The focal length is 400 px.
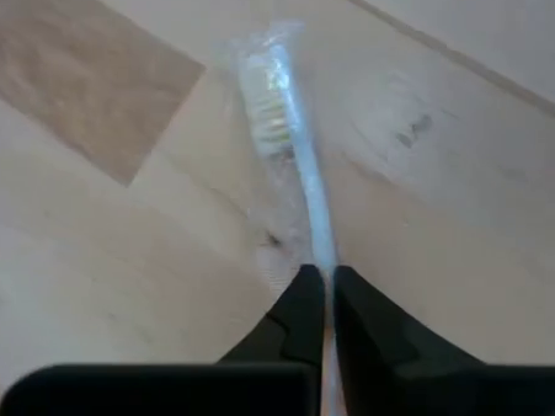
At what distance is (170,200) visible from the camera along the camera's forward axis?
0.393ft

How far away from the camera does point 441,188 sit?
108 millimetres

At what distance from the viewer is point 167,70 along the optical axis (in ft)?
0.41

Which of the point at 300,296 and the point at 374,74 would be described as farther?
the point at 374,74

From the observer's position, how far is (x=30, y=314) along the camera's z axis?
12.3cm

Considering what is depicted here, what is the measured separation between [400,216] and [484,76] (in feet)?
0.15

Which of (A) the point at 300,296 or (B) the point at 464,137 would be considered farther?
(B) the point at 464,137

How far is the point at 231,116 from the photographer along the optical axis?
0.12 metres

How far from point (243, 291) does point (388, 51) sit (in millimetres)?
80

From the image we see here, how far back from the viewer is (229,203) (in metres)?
0.12

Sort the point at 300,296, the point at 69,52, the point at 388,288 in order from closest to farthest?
the point at 300,296
the point at 388,288
the point at 69,52

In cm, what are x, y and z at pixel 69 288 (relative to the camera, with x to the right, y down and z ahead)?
(-6.3, 2.4, 12.2)

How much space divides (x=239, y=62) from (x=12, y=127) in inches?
3.01

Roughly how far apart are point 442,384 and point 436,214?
72 mm

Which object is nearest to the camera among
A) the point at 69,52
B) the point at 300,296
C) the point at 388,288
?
the point at 300,296

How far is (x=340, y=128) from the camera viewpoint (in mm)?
114

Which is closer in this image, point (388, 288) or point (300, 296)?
point (300, 296)

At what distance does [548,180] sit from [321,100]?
65mm

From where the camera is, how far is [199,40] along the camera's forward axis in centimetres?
12.3

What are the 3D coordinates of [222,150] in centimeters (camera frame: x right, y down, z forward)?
(-1.6, -1.7, 11.9)

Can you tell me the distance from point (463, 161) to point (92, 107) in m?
0.11

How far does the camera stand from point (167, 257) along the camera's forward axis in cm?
11.8

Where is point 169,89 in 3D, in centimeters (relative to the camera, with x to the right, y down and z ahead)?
(-3.3, -3.6, 12.3)
